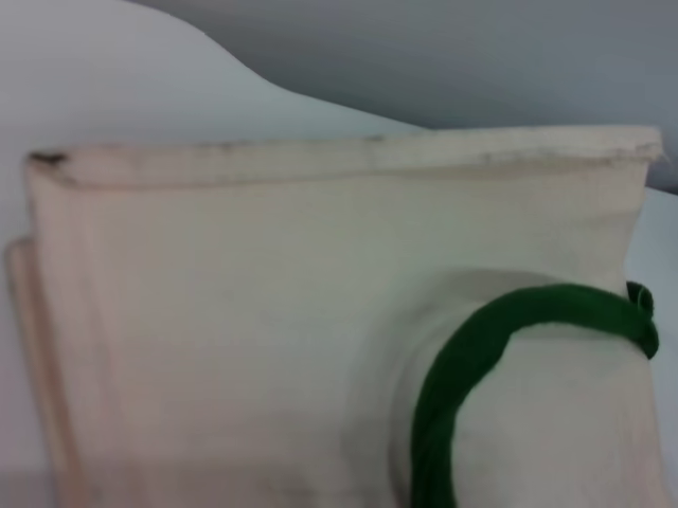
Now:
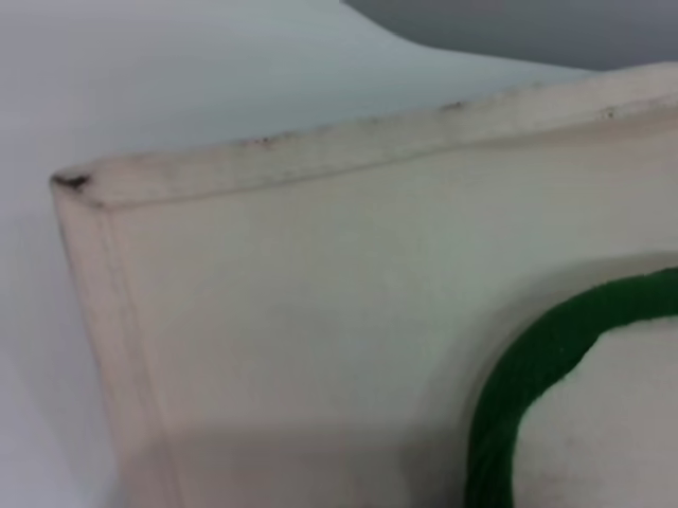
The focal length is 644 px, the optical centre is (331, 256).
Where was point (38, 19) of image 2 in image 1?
out of view
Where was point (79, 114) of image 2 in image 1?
out of view
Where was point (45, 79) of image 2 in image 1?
out of view
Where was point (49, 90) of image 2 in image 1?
out of view
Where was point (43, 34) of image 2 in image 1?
out of view
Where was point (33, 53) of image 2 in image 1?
out of view
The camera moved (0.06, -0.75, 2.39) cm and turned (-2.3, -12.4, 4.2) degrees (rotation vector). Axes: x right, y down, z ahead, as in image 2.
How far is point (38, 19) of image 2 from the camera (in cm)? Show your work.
In image 1: out of view, so can't triangulate
Estimated depth ≈ 26.9 cm
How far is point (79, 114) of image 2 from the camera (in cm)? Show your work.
In image 1: out of view, so can't triangulate
Estimated depth ≈ 26.7 cm
